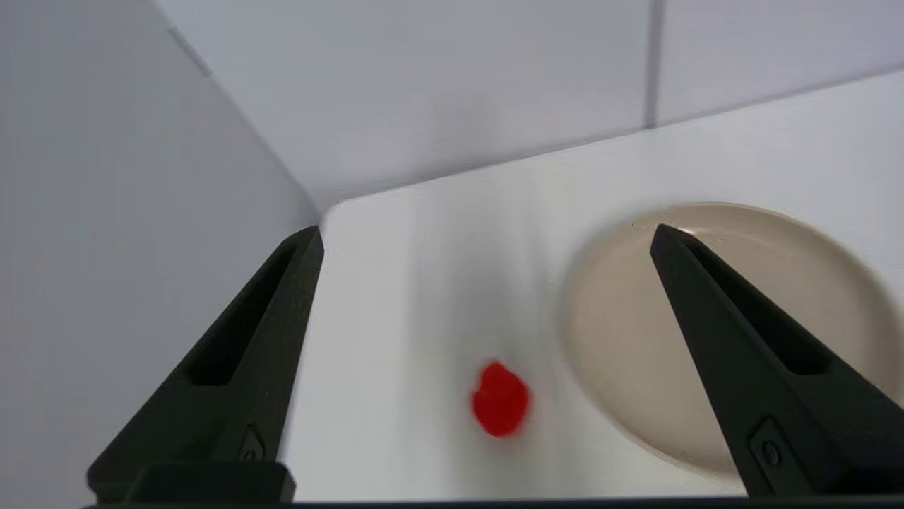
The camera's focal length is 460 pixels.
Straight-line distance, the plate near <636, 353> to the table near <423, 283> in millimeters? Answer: 204 millimeters
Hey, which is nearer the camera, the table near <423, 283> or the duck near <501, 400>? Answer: the duck
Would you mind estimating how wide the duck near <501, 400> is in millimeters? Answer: 46 millimeters
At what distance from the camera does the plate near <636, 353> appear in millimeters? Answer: 349 millimeters
